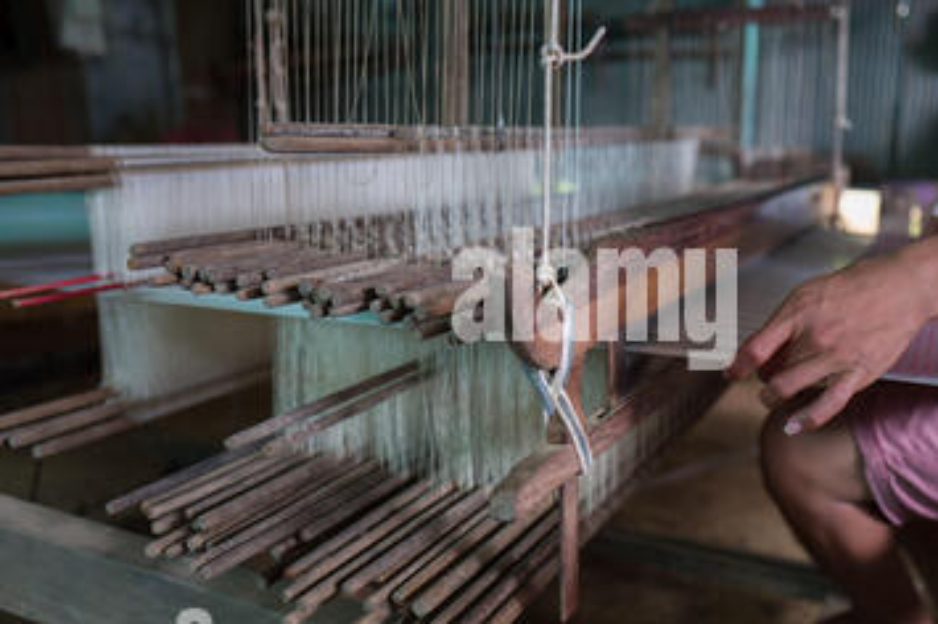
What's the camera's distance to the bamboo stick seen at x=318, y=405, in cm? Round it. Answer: Roughly 129 cm.
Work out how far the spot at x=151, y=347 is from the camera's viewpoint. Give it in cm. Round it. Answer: Roughly 167 cm.
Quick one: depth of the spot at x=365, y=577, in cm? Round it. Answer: Roughly 114 cm.
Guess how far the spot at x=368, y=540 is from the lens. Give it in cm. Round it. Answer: Roughly 121 cm.
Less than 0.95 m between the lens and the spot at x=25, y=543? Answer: No.
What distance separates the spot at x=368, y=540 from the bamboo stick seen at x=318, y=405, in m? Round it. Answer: Roughly 0.17 m.
